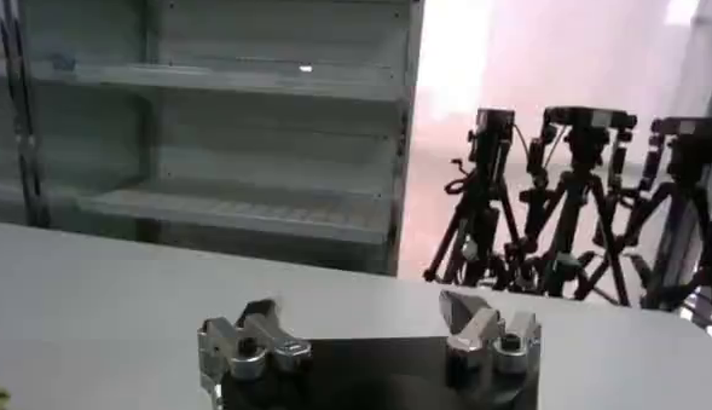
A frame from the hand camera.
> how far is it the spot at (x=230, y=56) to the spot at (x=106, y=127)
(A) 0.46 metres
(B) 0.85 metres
A
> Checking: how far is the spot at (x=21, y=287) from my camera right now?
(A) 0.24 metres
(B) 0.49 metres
B
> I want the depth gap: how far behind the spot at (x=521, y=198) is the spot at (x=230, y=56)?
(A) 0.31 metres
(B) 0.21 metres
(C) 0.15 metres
A
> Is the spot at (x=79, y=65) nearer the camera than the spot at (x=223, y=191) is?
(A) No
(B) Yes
B
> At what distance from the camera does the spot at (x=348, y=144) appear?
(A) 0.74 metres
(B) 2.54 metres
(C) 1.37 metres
C
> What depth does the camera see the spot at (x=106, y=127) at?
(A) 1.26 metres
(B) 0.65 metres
A
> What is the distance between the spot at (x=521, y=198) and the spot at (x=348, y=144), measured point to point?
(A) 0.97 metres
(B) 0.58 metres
B
